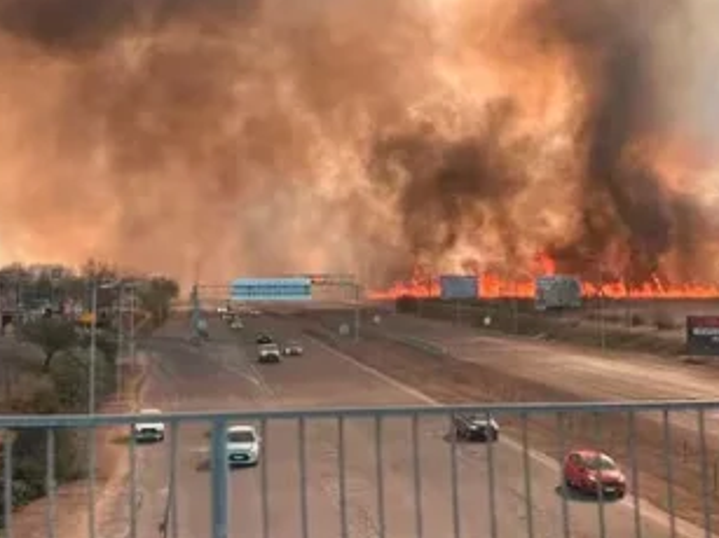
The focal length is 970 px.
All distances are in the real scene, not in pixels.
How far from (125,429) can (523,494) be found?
6.41 feet

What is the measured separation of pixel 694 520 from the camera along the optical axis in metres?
4.47

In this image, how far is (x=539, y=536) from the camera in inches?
186

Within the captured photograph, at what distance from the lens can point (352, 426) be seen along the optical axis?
177 inches

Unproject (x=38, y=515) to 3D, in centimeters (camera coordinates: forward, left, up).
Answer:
(426, 137, -106)

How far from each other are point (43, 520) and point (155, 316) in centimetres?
729

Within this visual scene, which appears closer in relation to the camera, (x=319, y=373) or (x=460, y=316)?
(x=319, y=373)

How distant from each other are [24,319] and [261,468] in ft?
18.7

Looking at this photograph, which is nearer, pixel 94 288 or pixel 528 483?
pixel 528 483

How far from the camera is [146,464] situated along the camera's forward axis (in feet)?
13.9

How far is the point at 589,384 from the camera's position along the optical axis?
8.56m

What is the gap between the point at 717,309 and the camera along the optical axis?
10880 millimetres

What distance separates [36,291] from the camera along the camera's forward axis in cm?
968

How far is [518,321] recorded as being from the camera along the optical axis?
13936mm

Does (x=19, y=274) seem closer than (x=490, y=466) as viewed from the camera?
No

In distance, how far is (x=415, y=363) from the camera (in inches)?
439

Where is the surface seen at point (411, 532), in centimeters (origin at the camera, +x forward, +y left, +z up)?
(491, -27, -135)

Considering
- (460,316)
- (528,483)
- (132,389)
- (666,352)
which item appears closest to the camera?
(528,483)

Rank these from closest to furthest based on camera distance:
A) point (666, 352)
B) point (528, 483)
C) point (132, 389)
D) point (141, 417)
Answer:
point (141, 417) < point (528, 483) < point (132, 389) < point (666, 352)

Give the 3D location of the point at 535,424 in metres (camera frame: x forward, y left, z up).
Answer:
(4.44, -0.82, -0.73)

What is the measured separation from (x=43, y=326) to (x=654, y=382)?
18.4 feet

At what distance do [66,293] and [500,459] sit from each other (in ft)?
20.9

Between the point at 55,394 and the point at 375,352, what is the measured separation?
4.15 m
